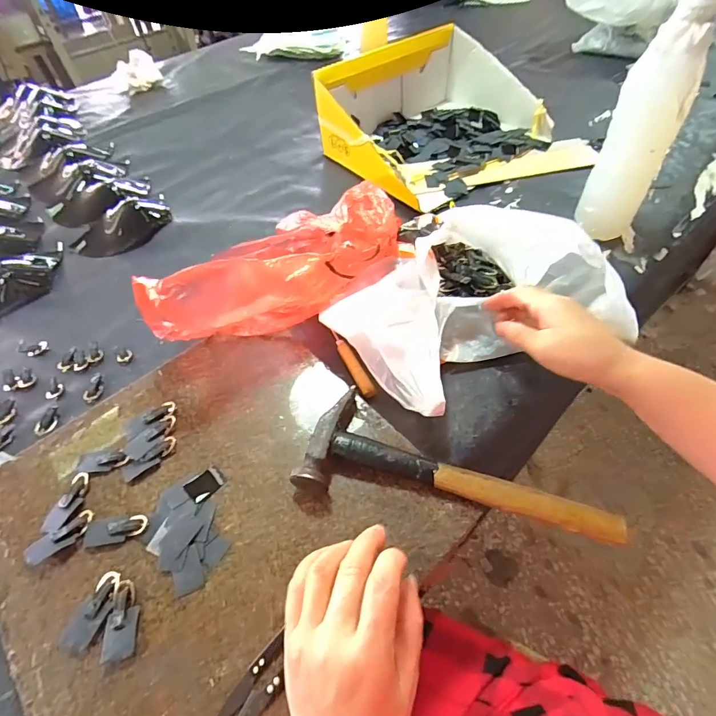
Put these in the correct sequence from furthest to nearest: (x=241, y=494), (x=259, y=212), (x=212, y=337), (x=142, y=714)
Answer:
(x=259, y=212) → (x=212, y=337) → (x=241, y=494) → (x=142, y=714)

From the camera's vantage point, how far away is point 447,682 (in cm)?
33.0

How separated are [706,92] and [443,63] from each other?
0.492 metres

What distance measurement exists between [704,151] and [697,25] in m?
0.375

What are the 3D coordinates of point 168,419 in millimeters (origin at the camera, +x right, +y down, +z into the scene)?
(-164, 54, 353)

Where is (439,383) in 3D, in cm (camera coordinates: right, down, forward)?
(6.6, 2.1, 33.3)

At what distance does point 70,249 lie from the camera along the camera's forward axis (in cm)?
56.1

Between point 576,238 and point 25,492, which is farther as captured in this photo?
point 576,238

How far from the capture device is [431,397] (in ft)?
1.074

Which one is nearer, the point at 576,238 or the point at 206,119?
the point at 576,238

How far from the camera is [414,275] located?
0.388m

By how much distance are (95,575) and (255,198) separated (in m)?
0.512

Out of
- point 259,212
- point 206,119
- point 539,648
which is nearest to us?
point 259,212

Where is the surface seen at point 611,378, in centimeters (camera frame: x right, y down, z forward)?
(18.3, 1.5, 29.5)

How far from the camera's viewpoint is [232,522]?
307 mm

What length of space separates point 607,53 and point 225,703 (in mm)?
1204

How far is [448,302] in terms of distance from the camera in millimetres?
388

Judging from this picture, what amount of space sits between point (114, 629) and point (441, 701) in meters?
0.249

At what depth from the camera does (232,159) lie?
71.3 cm

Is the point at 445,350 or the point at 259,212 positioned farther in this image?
the point at 259,212

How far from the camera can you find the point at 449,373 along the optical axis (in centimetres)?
40.3

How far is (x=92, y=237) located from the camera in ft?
1.780
